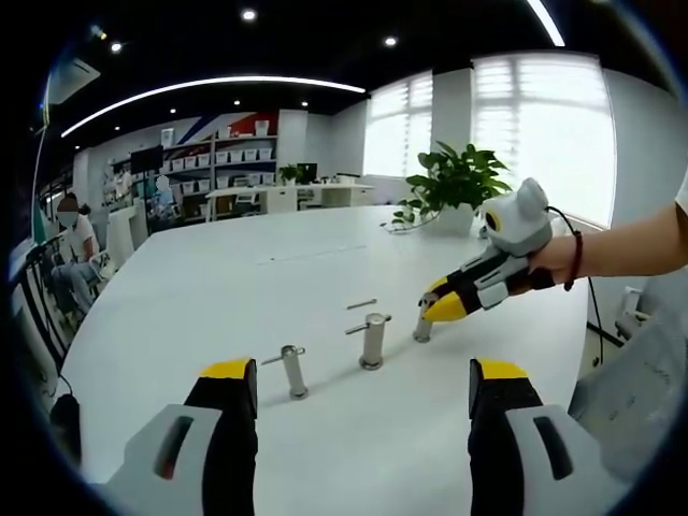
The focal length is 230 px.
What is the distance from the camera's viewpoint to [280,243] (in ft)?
2.018

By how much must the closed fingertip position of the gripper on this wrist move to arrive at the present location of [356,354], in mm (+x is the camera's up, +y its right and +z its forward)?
(-50, -6, 137)

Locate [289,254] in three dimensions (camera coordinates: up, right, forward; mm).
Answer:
(19, -171, 545)

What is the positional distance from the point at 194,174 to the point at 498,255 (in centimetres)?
548.1

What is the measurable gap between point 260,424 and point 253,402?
122mm

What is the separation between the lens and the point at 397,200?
3563 mm

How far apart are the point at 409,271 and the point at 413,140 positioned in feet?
10.877

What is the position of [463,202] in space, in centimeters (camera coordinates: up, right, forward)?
(20.8, 36.9, 72.3)

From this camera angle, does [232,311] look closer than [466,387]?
No

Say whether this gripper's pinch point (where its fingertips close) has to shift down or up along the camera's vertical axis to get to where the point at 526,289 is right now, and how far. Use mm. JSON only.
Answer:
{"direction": "up", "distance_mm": 23}

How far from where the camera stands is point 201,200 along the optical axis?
4017 mm

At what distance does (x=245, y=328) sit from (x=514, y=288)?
34.2cm

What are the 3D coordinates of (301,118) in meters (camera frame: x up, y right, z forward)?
(3.501, -1.404, 4.659)

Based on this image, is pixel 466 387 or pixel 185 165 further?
pixel 185 165

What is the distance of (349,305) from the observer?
0.346 metres

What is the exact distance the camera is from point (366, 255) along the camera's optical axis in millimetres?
559

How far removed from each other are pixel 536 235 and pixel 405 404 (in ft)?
0.710

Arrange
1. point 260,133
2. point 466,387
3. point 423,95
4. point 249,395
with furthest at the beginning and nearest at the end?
point 260,133
point 423,95
point 466,387
point 249,395

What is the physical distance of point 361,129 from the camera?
4.138m

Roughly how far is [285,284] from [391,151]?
3.758 metres

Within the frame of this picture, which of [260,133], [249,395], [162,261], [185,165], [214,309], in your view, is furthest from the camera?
[260,133]

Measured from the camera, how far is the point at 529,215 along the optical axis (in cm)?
18.0

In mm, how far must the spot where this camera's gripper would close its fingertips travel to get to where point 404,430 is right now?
107

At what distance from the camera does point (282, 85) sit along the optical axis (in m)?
3.643

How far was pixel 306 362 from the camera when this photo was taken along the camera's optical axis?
23.4cm

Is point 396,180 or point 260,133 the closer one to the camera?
point 396,180

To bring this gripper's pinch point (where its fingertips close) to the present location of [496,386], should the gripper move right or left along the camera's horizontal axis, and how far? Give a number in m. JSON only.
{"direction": "right", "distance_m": 0.054}
